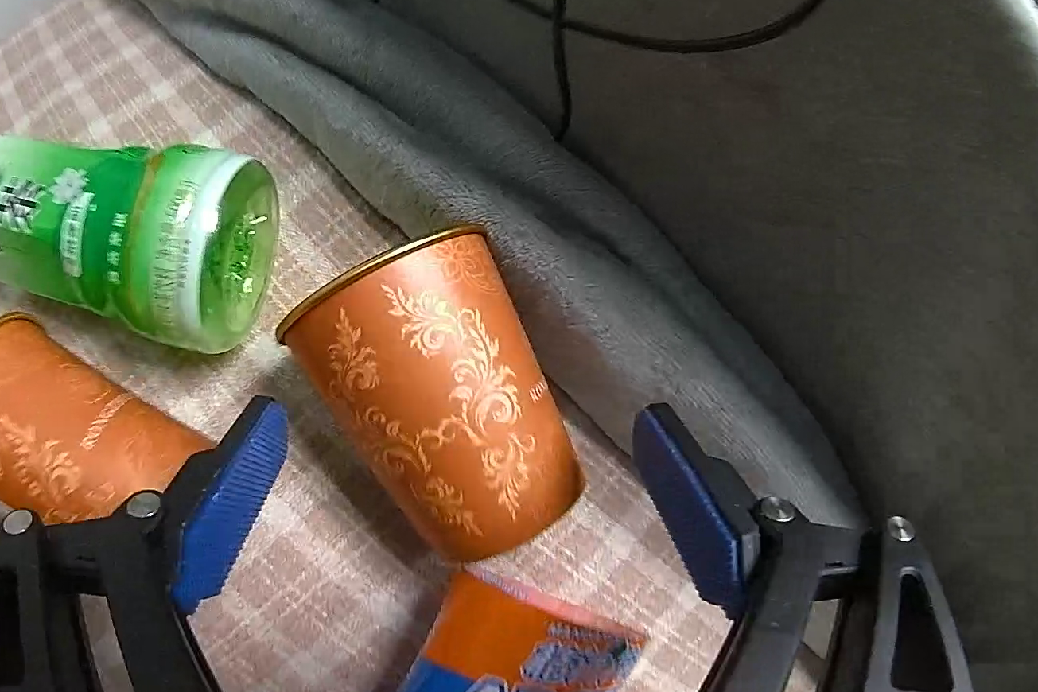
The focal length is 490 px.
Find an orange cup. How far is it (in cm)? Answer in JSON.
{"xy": [414, 347], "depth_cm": 11.5}
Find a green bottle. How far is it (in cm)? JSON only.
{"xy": [163, 240], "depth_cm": 11.2}
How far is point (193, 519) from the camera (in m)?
0.067
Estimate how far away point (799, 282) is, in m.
0.124
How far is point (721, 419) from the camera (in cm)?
14.1
